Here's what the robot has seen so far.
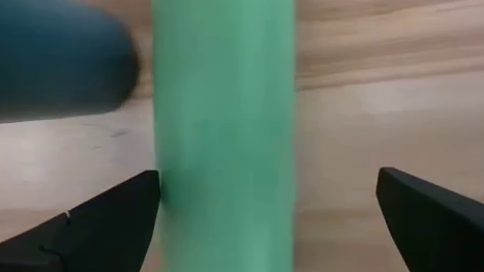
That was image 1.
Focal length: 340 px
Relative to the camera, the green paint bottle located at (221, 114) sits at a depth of 105 millimeters.
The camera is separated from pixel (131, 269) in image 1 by 87 millimeters.
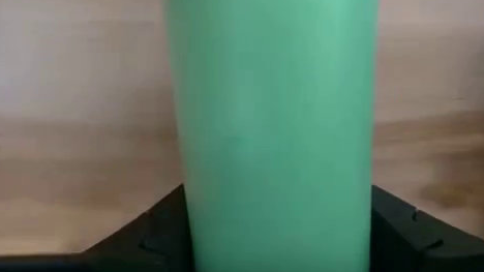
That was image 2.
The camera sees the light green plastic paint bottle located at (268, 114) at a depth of 57 millimeters.
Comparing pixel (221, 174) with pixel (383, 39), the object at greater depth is pixel (383, 39).
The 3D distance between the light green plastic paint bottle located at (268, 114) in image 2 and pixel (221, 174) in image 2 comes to 15 millimeters.
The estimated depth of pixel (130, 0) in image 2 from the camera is 119 millimeters.
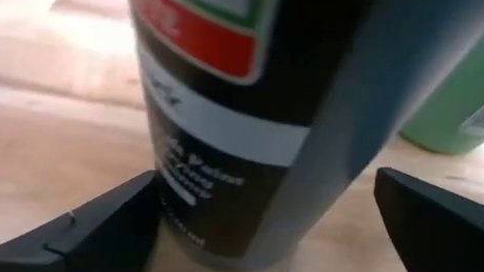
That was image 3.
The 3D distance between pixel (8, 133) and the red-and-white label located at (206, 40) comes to 115 millimeters.
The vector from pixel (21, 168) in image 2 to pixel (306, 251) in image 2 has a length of 127 millimeters.
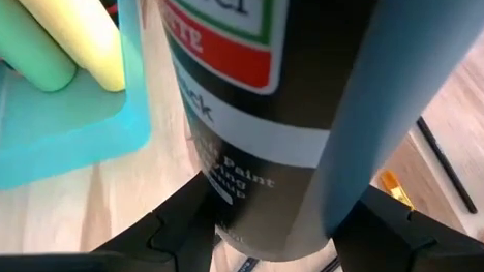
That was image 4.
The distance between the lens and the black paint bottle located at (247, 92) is 46 millimeters.
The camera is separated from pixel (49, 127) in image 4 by 357 millimeters.
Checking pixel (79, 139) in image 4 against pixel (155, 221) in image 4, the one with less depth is pixel (155, 221) in image 4.
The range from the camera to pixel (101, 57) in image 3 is 151 millimeters.
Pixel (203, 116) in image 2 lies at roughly 61 millimeters from the camera.
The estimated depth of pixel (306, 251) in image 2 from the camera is 64 millimeters.
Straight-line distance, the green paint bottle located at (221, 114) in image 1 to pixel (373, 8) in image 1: 78 millimeters.
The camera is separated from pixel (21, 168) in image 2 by 138 millimeters.
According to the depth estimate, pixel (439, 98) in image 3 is 116 millimeters from the camera.
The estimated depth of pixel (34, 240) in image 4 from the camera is 300 millimeters.
